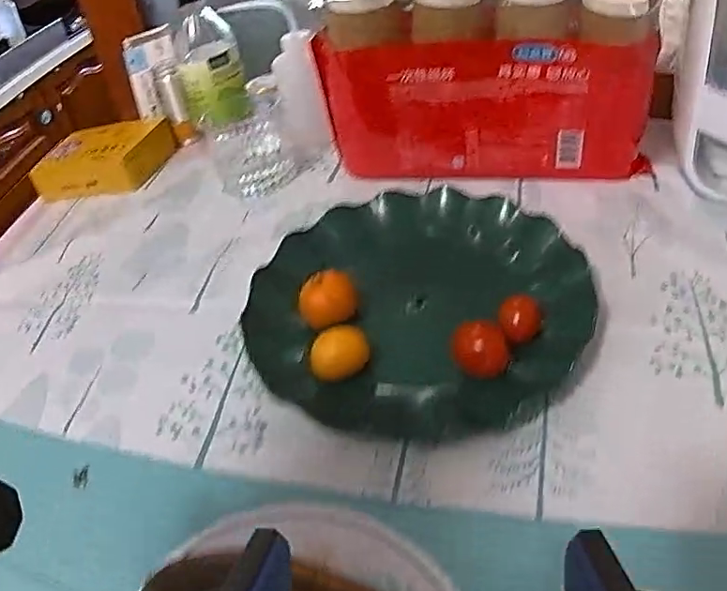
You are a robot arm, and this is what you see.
1. Estimate depth: pixel [593, 194].
A: 15.8 centimeters B: 84.2 centimeters C: 27.6 centimeters D: 48.2 centimeters
D
2. Of the two, pixel [435, 369] and pixel [183, 348], which one is farther back?
A: pixel [435, 369] B: pixel [183, 348]
B
3. Pixel [44, 0] and pixel [221, 547]: which is further from the camera?
A: pixel [221, 547] B: pixel [44, 0]
B
4. What's the camera depth reading for pixel [130, 248]?
A: 54.2 centimeters B: 454.5 centimeters C: 110.1 centimeters D: 223.7 centimeters
A
5. How far away from the viewer does pixel [366, 507] sit?
A: 14.3 centimeters B: 30.0 centimeters
B
